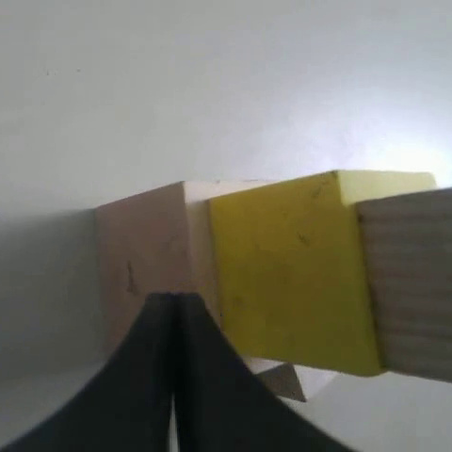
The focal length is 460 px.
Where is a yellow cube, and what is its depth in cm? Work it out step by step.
Position in the image: (295, 294)
Endpoints: (313, 366), (323, 173)
Span in pixels = √((323 - 313)² + (366 - 173)²) = 193 px
Real span ≈ 6.0 cm
Depth = focal length · real span / span in pixels = 460 · 6.0 / 193 = 14.3 cm
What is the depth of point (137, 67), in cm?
27.2
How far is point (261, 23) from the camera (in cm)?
34.3
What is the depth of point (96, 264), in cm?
23.8
